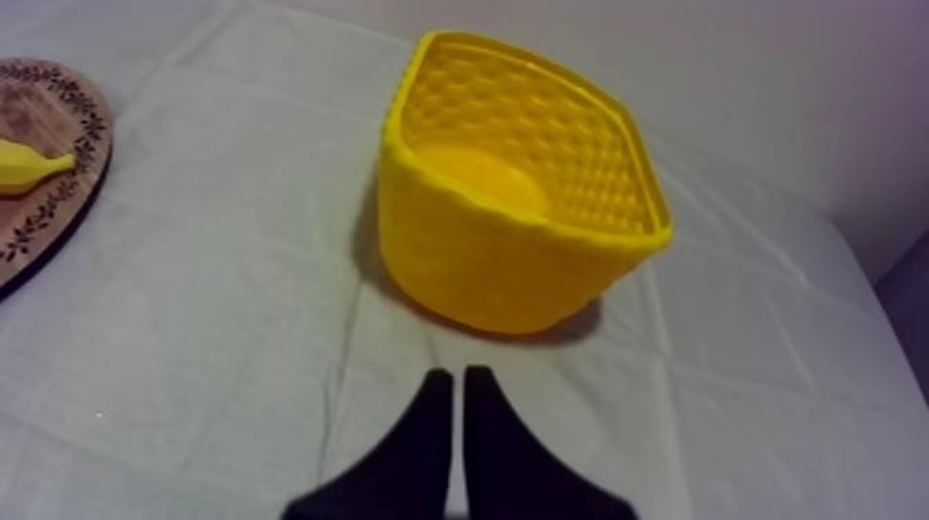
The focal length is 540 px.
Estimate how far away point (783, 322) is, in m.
0.454
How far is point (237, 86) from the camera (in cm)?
40.8
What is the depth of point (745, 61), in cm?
57.3
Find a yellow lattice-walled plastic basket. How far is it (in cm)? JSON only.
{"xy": [524, 217], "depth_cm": 23.8}
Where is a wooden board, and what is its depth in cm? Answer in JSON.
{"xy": [55, 119], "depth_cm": 28.8}
